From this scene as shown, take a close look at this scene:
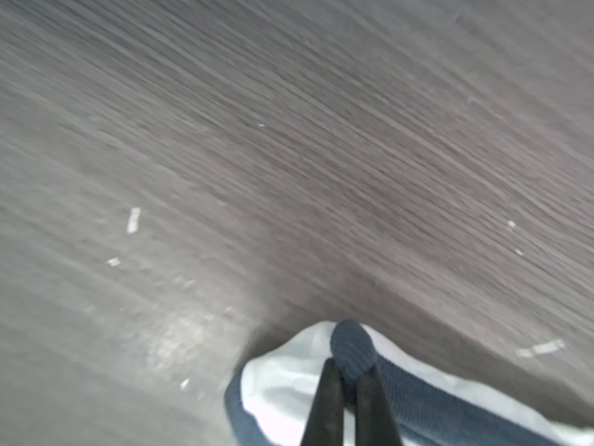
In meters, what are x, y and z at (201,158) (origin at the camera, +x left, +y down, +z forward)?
(0.037, -0.025, 0.128)

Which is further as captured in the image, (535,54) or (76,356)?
(76,356)

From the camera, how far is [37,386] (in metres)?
0.141

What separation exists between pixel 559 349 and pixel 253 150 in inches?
6.41

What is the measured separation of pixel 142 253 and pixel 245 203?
0.046m

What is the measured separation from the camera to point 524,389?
0.126 meters

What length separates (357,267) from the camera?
12.7 cm

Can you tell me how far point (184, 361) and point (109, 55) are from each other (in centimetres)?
11.9

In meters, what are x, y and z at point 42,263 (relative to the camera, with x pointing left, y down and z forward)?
(0.099, 0.015, 0.137)

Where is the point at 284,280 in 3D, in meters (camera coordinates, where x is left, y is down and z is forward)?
(0.004, 0.022, 0.130)

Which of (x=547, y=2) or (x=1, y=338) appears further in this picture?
(x=1, y=338)

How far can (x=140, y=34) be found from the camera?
126 millimetres

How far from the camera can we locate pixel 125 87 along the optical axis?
12.8cm

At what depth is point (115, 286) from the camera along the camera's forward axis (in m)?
0.135

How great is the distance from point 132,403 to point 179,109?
0.377 ft

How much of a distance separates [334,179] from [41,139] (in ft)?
0.380

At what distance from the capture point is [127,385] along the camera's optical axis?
5.45 inches

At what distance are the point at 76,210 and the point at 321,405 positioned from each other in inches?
4.72

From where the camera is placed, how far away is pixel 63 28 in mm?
128

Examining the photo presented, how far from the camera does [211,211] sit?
13.0 cm
